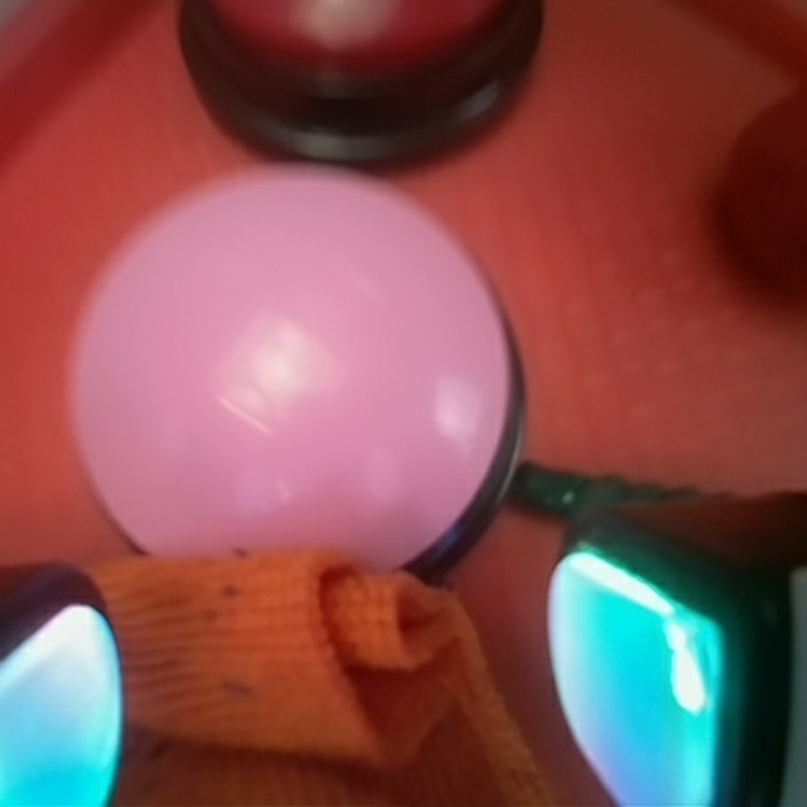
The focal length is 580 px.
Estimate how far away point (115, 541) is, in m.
0.121
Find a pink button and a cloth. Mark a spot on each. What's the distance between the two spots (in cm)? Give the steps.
Pink button: at (291, 370), depth ≈ 8.9 cm
Cloth: at (295, 679), depth ≈ 6.7 cm
Gap across the image ≈ 3.7 cm
Depth gap = 8.9 - 6.7 = 2.2 cm
Distance = √(gap across the image² + depth gap²) = √(3.7² + 2.2²) = 4.3 cm
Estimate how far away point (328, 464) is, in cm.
8.6
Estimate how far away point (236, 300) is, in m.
0.092
